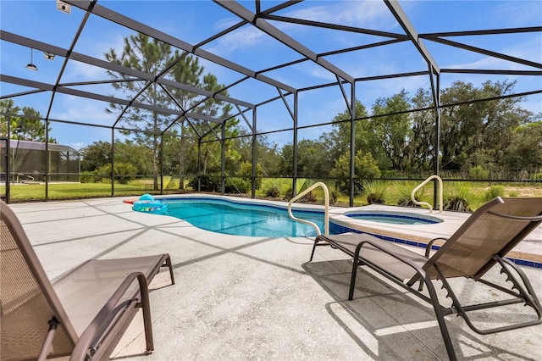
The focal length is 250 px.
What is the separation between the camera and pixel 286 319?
1.78m

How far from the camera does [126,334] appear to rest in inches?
63.8

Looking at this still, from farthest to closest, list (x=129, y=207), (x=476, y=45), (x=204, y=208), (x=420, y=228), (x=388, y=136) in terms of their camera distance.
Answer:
(x=388, y=136)
(x=204, y=208)
(x=129, y=207)
(x=476, y=45)
(x=420, y=228)

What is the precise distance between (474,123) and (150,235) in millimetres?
17238

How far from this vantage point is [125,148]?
15.0 metres

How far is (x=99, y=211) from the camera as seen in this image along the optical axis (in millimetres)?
6633

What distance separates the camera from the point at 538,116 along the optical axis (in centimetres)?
1274

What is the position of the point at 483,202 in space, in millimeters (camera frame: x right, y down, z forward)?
(6269, 638, 7289)

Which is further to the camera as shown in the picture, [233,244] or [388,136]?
[388,136]

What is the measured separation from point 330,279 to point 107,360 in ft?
6.18

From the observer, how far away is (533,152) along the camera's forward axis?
468 inches

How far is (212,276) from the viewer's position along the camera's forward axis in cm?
251

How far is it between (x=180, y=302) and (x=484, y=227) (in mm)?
2218

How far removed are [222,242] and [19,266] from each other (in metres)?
2.98

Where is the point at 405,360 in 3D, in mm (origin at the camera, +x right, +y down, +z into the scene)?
(760, 1020, 1397)

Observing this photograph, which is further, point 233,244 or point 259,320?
point 233,244

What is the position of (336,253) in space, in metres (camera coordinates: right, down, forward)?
(0.87, 0.97, 3.28)

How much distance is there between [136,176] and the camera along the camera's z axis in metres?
10.8

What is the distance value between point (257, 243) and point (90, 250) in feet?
7.40

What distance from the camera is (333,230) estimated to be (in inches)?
221

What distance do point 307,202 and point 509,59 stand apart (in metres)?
6.28

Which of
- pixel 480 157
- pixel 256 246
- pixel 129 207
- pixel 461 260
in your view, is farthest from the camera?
pixel 480 157

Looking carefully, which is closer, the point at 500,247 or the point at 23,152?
the point at 500,247
